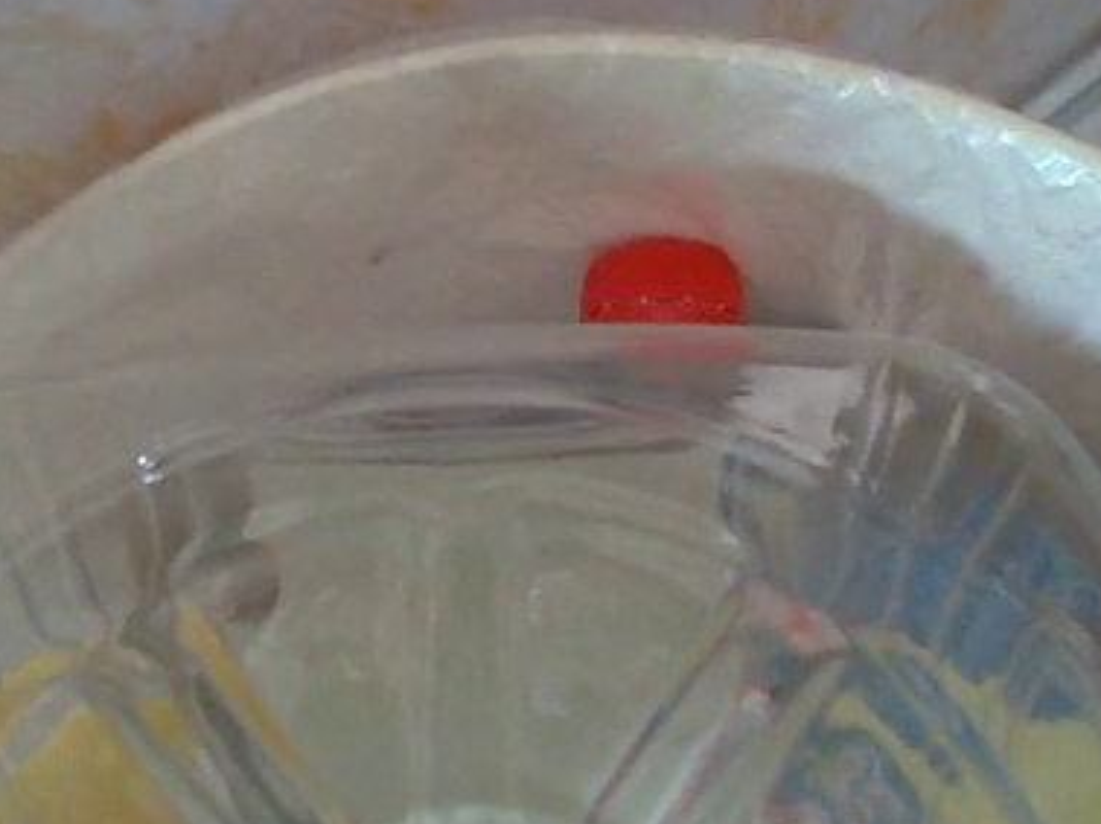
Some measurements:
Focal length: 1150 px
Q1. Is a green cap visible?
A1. no

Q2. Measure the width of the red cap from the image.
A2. about 1.6 cm

